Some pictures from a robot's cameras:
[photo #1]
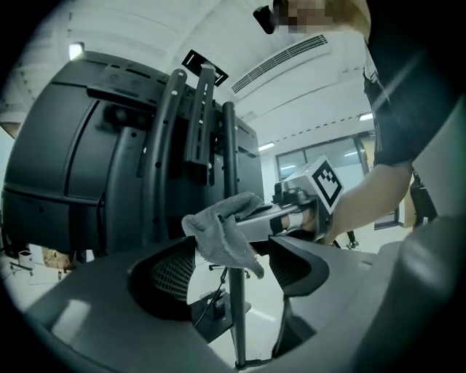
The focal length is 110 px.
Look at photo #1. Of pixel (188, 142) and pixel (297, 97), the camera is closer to pixel (188, 142).
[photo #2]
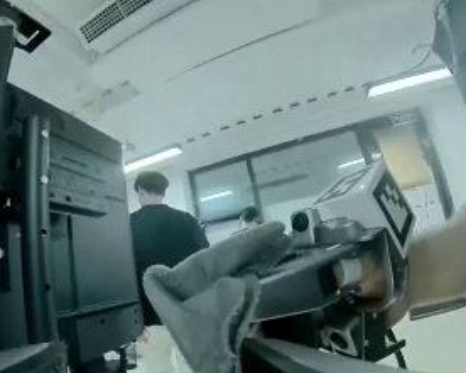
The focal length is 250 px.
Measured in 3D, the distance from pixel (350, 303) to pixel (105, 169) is 30 in.
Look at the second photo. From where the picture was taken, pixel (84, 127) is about 29 in away.
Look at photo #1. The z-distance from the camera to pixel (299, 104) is 68 in.
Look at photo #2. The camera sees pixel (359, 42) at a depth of 97 in.
